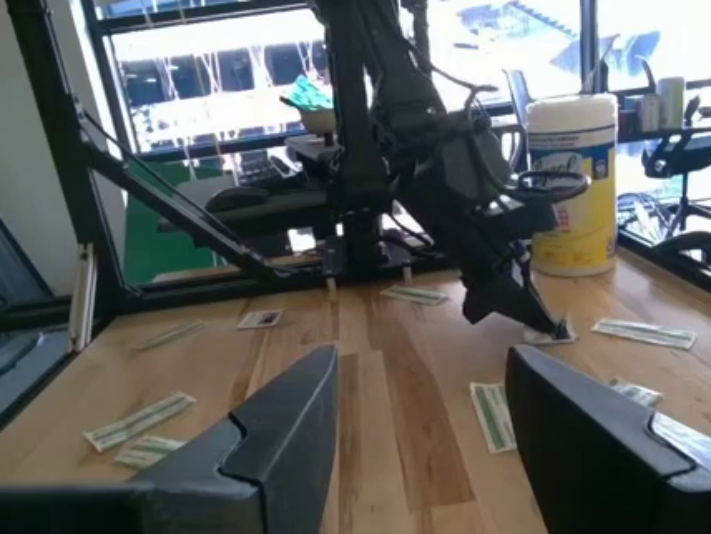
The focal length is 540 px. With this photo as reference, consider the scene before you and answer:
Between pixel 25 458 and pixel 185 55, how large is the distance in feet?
10.931

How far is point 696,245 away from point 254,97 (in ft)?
10.320

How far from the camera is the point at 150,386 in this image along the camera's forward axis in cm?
55.2

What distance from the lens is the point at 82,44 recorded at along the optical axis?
10.649ft

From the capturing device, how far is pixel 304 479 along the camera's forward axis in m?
0.075

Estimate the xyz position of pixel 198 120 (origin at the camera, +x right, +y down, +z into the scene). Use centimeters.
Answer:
(-98.9, -92.5, 346.1)

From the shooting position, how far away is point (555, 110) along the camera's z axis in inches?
24.13

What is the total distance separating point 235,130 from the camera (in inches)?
136.65

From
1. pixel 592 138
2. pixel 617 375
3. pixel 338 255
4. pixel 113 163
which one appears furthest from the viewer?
pixel 338 255

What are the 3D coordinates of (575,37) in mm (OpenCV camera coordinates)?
(1421, -1476, 3405)

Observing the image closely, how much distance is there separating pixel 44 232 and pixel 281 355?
3230mm

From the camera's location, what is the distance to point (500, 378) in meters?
0.467

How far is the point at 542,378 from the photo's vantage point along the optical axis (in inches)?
3.38

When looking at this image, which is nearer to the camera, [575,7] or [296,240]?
[296,240]

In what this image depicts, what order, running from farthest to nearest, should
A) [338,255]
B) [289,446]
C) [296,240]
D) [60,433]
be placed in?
[296,240] > [338,255] > [60,433] > [289,446]

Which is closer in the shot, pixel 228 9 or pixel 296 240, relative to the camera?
pixel 296 240

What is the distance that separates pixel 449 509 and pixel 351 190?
45.9cm

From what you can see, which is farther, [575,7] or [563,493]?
[575,7]

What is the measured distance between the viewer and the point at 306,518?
78mm

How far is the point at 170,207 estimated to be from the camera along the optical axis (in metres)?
0.772

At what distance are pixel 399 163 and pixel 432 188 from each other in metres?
0.055

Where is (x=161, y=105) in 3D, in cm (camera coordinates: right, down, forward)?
(-121.1, -101.2, 344.1)

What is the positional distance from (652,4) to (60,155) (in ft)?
12.272
